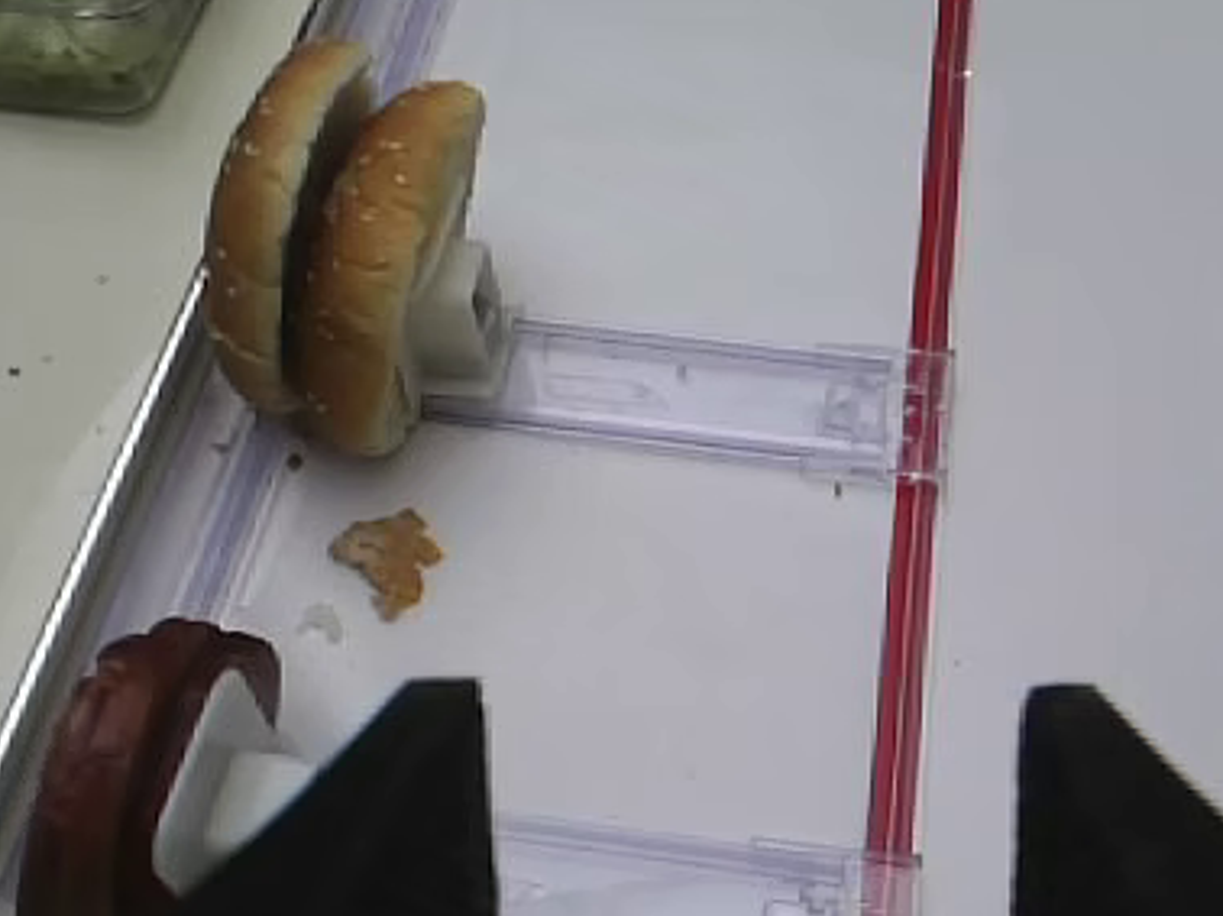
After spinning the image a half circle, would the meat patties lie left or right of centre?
Right.

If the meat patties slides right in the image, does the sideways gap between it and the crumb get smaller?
Yes.

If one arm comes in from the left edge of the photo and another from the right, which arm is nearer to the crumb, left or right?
Left.

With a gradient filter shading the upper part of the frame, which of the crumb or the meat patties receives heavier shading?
The crumb.

